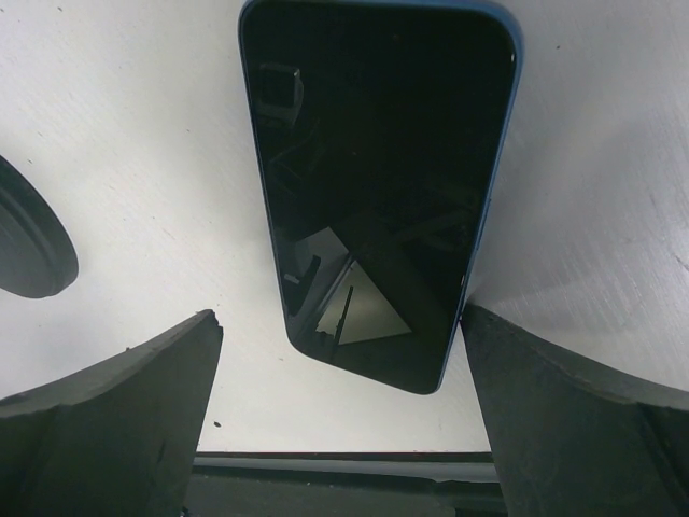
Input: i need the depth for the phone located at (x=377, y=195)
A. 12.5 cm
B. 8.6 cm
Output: A. 12.5 cm
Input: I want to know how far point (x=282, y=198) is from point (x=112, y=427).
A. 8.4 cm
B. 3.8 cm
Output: A. 8.4 cm
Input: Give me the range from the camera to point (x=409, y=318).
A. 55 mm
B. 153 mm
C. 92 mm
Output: B. 153 mm
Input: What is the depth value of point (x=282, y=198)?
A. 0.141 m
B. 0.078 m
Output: A. 0.141 m
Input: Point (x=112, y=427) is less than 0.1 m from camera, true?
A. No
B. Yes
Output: B. Yes
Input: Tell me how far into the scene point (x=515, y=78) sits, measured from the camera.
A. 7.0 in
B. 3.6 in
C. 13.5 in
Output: B. 3.6 in
